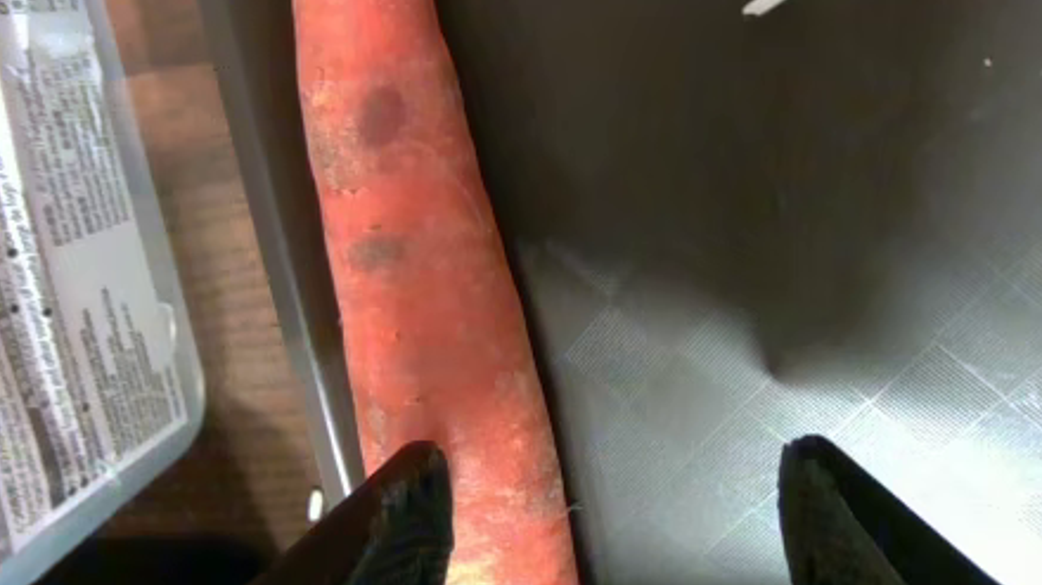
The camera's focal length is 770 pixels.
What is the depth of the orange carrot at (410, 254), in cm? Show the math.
Real size: about 2.1 cm
Opposite edges: (335, 273), (496, 233)
Size in the image = sqrt((496 - 335)^2 + (273 - 233)^2) = 166 px
Depth = focal length * real size / size in the image = 770 * 2.1 / 166 = 9.7 cm
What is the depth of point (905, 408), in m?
0.107
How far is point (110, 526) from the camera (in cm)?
14.7
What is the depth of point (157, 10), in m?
0.118
